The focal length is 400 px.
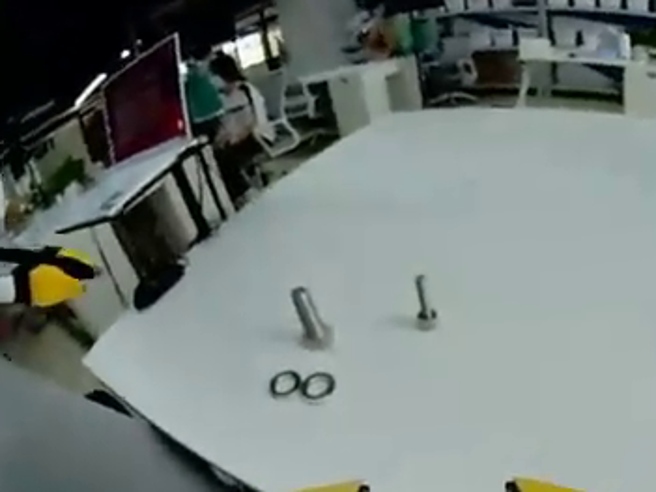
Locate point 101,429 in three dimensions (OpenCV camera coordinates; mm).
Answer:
(-254, 175, 342)

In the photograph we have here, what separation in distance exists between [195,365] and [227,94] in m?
2.561

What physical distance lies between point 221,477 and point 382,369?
0.615ft

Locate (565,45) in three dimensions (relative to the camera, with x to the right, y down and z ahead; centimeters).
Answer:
(298.0, -292.0, 424.5)

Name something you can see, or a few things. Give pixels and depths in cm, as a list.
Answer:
- thin stud [425, 311]: 37.6 cm
- washers [301, 388]: 36.6 cm
- thick stud [311, 317]: 39.5 cm

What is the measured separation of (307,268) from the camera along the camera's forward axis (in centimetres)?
55.9

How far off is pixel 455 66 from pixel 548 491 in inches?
213.20

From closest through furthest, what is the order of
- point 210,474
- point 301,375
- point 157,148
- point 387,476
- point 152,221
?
1. point 387,476
2. point 210,474
3. point 301,375
4. point 157,148
5. point 152,221

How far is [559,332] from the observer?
318mm

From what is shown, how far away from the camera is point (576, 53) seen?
2.439 m

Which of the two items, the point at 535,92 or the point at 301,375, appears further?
the point at 535,92

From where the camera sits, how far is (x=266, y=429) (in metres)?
0.336

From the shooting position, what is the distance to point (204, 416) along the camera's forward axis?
37.6 cm

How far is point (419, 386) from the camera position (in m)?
0.322

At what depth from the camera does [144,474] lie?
1.033 feet

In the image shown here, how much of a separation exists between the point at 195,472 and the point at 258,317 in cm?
21.5

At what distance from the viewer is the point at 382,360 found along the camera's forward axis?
36.4 cm

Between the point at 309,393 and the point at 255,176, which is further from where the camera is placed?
the point at 255,176
